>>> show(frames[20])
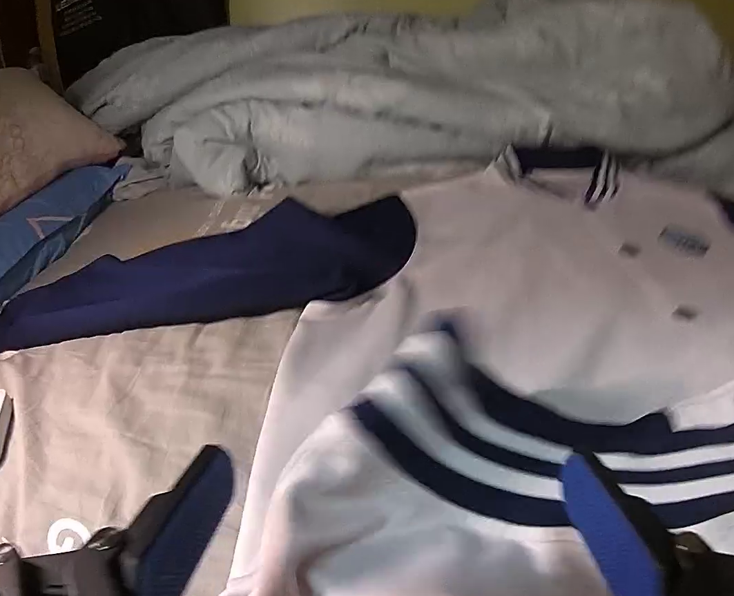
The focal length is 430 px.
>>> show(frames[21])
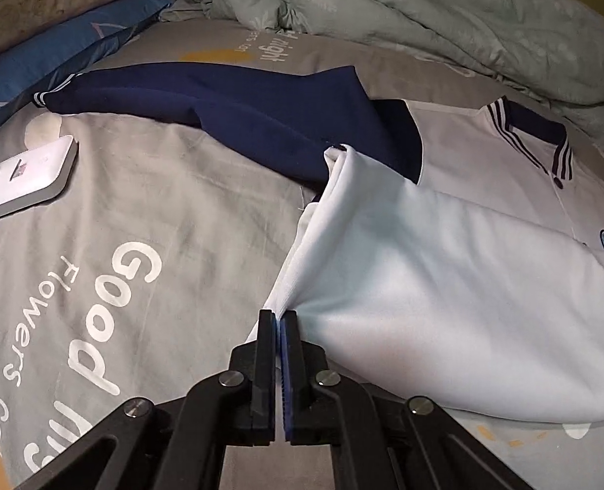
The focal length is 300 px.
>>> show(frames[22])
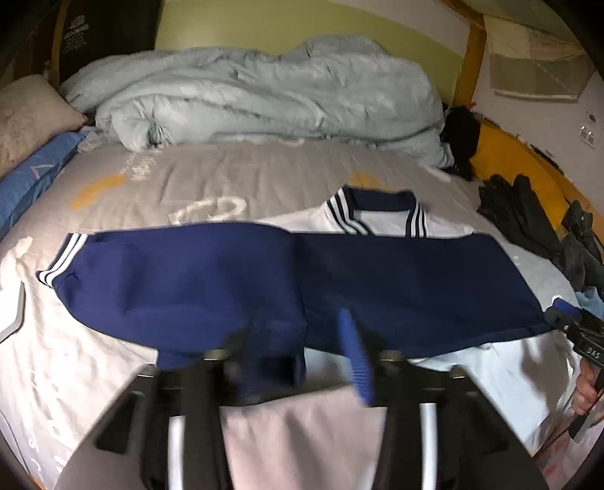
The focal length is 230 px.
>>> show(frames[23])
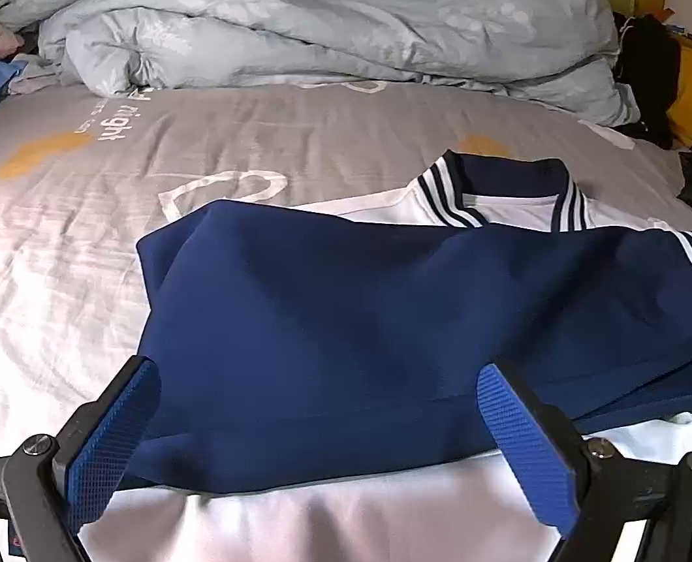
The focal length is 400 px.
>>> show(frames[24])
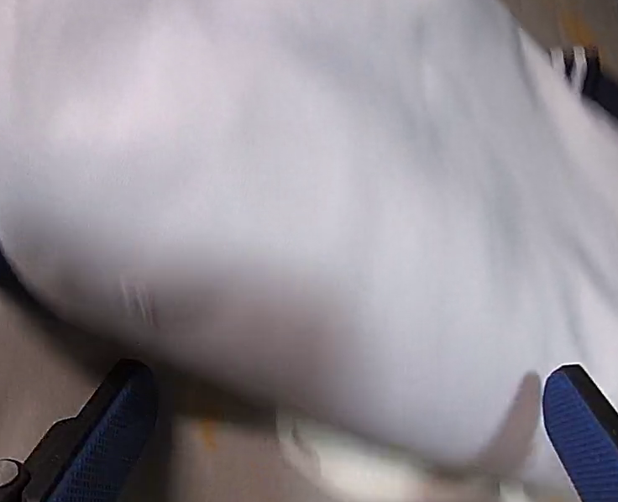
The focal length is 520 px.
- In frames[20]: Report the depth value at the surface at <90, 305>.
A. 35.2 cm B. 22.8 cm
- A
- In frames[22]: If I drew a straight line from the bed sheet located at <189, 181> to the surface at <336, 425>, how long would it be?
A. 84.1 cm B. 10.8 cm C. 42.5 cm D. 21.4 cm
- C
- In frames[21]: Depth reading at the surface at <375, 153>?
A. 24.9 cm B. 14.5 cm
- A
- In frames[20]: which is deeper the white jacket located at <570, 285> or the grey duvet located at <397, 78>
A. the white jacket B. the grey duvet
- B
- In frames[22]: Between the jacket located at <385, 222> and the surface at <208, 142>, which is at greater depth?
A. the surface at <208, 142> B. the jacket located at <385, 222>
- A
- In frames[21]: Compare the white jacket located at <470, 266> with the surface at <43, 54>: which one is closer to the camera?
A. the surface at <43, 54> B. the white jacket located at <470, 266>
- B
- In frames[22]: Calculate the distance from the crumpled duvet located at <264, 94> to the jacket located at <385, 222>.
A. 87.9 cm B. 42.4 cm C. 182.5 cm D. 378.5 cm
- B
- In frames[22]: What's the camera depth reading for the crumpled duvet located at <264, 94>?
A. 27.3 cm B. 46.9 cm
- B
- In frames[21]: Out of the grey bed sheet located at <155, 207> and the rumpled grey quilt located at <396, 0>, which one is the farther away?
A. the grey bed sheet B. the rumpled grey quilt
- B
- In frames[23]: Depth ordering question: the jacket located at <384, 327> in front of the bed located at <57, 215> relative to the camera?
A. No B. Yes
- B
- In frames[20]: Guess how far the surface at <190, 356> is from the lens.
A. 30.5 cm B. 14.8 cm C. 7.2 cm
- A
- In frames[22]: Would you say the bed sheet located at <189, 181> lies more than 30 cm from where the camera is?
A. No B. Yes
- B
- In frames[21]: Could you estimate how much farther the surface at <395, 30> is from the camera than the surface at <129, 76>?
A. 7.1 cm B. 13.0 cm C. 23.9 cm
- B
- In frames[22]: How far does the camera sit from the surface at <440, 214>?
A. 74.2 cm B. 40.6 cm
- B
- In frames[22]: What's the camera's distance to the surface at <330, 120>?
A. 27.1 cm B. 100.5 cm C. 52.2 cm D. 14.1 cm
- C
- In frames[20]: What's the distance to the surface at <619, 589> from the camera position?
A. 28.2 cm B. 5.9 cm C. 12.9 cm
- B
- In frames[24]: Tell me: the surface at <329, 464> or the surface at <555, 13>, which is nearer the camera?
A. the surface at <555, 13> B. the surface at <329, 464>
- B
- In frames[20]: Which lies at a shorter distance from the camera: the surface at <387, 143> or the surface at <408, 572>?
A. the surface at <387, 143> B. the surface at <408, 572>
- B
